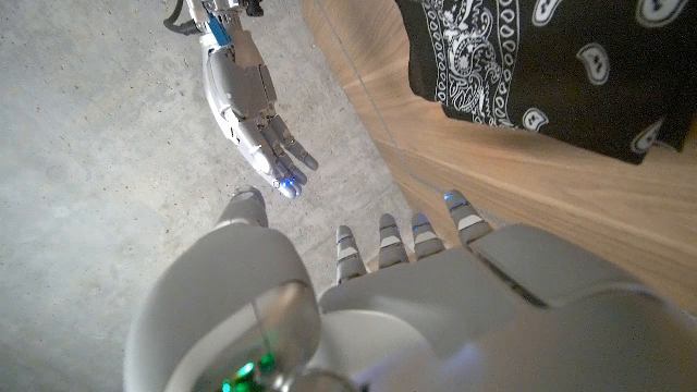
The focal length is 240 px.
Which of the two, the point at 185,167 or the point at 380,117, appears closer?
the point at 380,117

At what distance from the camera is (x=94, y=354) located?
81.5cm

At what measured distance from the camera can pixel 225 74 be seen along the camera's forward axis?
0.831 ft

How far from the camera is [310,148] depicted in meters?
0.792

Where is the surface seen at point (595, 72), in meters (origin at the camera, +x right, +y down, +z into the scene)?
(0.137, -0.065, 0.132)

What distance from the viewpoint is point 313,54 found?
717 mm

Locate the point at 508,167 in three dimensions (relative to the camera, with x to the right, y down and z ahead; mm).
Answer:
(187, -37, 275)

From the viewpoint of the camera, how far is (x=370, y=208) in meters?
0.894

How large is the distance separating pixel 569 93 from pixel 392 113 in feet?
1.217

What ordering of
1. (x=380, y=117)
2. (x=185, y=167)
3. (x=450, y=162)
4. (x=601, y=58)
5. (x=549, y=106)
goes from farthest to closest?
1. (x=185, y=167)
2. (x=380, y=117)
3. (x=450, y=162)
4. (x=549, y=106)
5. (x=601, y=58)

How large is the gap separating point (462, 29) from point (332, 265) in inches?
32.59

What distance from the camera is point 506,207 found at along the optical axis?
12.83 inches

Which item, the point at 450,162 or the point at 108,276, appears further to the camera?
the point at 108,276

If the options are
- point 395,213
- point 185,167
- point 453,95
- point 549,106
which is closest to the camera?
point 549,106

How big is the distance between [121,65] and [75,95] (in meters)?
0.137

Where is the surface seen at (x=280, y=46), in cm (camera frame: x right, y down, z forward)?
(-18.0, -41.2, 69.5)

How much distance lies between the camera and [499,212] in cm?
35.2

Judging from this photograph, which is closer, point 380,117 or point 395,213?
point 380,117

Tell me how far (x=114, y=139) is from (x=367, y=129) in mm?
722

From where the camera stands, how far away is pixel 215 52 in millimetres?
254

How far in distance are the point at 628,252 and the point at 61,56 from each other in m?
1.085

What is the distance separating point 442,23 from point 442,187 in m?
0.321

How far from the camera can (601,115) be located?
0.467ft
